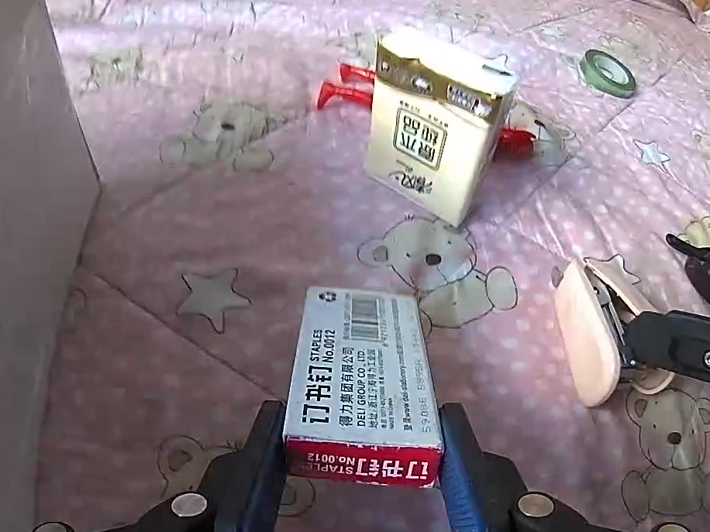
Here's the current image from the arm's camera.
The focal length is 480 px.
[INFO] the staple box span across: 36 millimeters.
